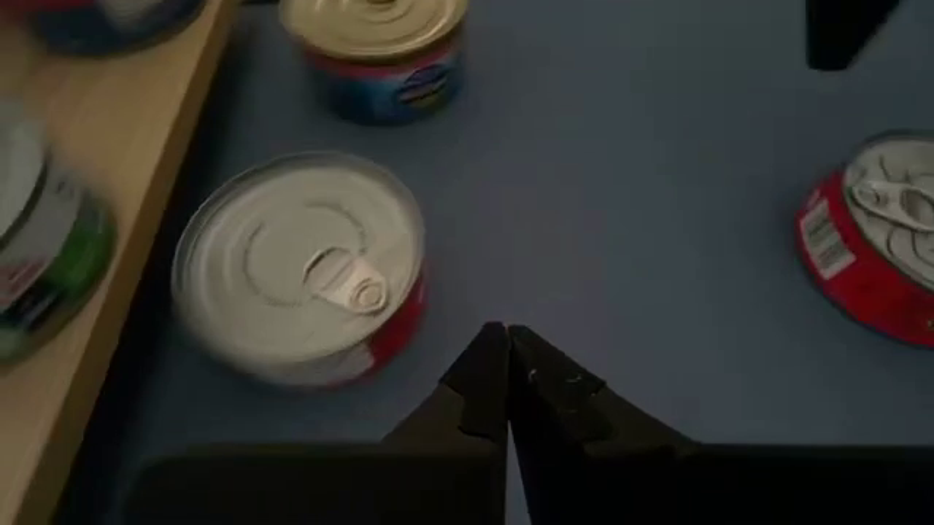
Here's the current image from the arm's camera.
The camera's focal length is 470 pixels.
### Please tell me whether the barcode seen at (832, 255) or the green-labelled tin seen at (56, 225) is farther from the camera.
The more distant is the barcode.

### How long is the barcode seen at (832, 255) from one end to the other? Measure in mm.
Maybe 28 millimetres.

